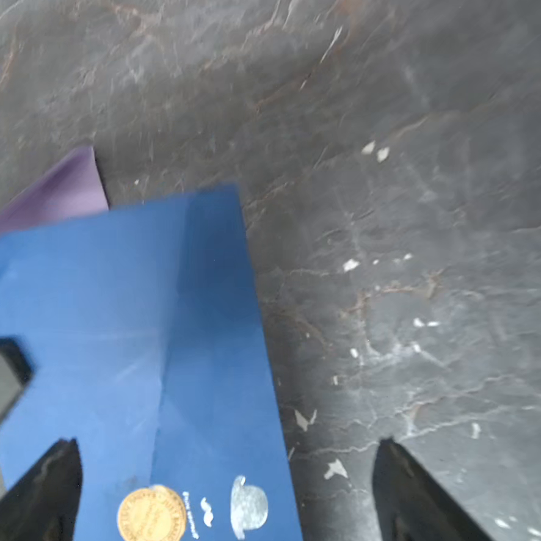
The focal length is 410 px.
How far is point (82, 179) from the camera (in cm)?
29.8
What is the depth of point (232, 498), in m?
0.150
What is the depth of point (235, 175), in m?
0.236
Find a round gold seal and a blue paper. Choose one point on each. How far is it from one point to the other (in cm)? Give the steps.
Round gold seal: at (153, 516), depth: about 15.1 cm
Blue paper: at (121, 294), depth: about 14.2 cm
Offset across the image: about 7.8 cm
Depth offset = 15.1 - 14.2 = 0.9 cm
Distance = sqrt(offset across the image^2 + depth offset^2) = sqrt(7.8^2 + 0.9^2) = 7.9 cm
